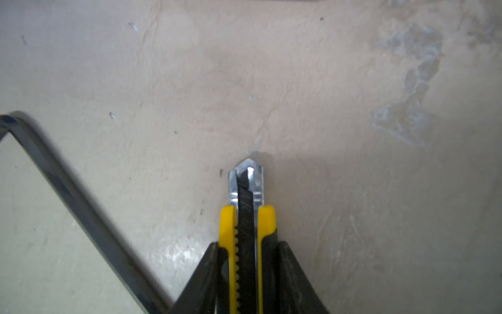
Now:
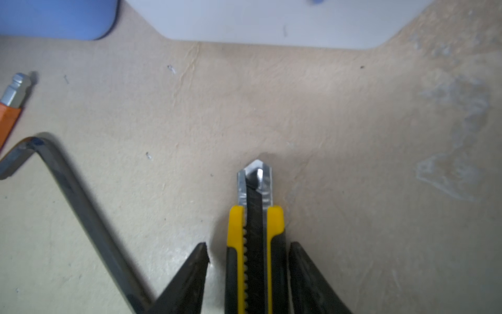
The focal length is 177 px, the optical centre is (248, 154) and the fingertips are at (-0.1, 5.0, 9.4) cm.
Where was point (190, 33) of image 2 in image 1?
out of view
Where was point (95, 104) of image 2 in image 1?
[55, 65]
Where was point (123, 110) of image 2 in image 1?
[84, 70]
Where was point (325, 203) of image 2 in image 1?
[286, 154]
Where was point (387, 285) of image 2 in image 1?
[345, 230]
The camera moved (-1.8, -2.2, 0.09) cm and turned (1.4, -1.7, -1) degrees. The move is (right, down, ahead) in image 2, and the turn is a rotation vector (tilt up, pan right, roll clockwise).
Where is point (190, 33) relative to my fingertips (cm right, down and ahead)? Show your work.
Match in image 1: out of view, so can't triangulate
Depth ≈ 10.2 cm
Right of the camera ≈ -3.3 cm
Down from the camera ≈ -6.5 cm
Offset = (right, down, depth) − fingertips = (-3.3, -6.5, 10.2) − (-0.1, 5.0, 9.4) = (-3.2, -11.5, 0.8) cm
If I closed now, would that point be between the fingertips? no
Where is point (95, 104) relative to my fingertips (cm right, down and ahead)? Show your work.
Match in image 1: (55, 65)
Lens distortion: small
Corrected for the turn = (55, 65) rotated by (-1.4, 1.7, 1) degrees = (70, 70)
Shift in y = 70 − 104 = -34 px
Pixels from centre = 70 − 154 = -84 px
Depth = (focal length × move down − pixels from centre × move ahead) ÷ shift = (177 × (-2.2) − (-84) × 0.09) ÷ (-34) = (-389.4 − (-7.56)) ÷ (-34) = -381.84 ÷ (-34) = 11.2 cm
Right of the camera ≈ -9.7 cm
Down from the camera ≈ -3.0 cm
Offset = (right, down, depth) − fingertips = (-9.7, -3.0, 11.2) − (-0.1, 5.0, 9.4) = (-9.6, -8.0, 1.8) cm
If I closed now, would that point be between the fingertips? no
